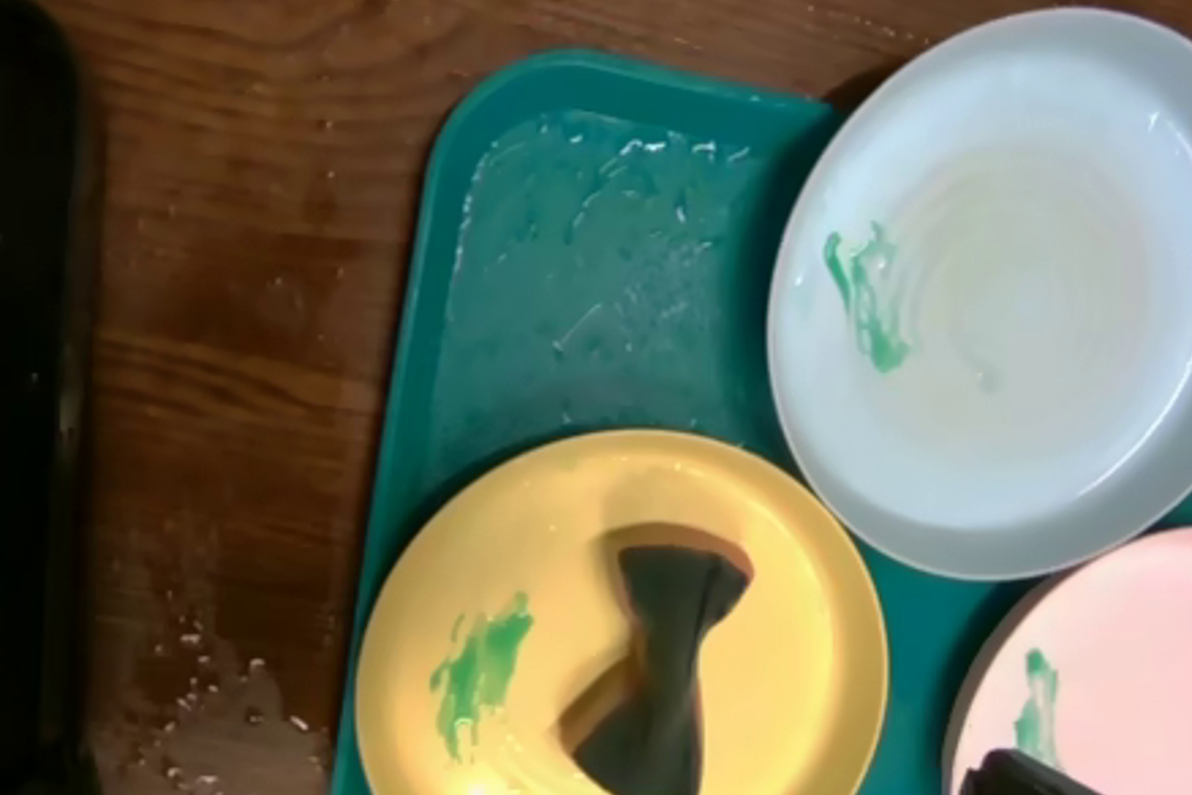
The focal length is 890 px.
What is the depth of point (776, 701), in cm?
33.2
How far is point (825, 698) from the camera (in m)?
0.33
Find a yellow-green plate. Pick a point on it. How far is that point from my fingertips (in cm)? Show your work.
Where the fingertips would meet: at (528, 790), depth ≈ 9.5 cm
Yellow-green plate: at (480, 695), depth ≈ 31.9 cm
Forward = object depth − fingertip depth = 31.9 − 9.5 = 22.4 cm
Right of the fingertips ≈ -2.0 cm
Down from the fingertips ≈ 4.5 cm
Distance = √(forward² + right² + down²) = √(22.4² + (-2.0)² + 4.5²) = 22.9 cm
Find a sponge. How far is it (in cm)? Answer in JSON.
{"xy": [659, 665], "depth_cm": 29.9}
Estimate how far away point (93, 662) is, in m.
0.30
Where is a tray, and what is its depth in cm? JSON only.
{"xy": [534, 257], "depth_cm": 29.8}
